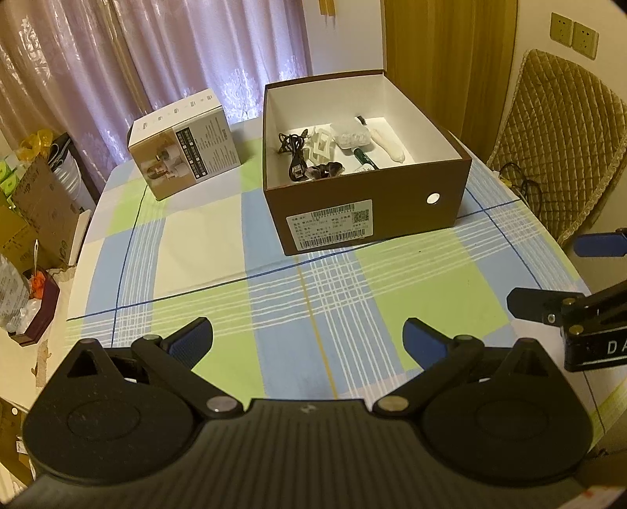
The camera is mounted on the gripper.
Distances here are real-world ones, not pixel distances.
Query: The point at (216, 191) and the point at (477, 471): distance?
Result: Approx. 21 in
Query: hey which is further back, the point at (438, 204) or the point at (355, 361)
Result: The point at (438, 204)
Query: What distance is the point at (231, 222) from the camera at?
Result: Approx. 18 in
Query: the point at (477, 471) further than 3 in from cam
True or false?
Result: False
Query: So how far is the point at (231, 222) from the point at (295, 165)?
Result: Approx. 6 in
Query: between the point at (87, 214) and the point at (295, 165) which is further from camera
Result: The point at (87, 214)
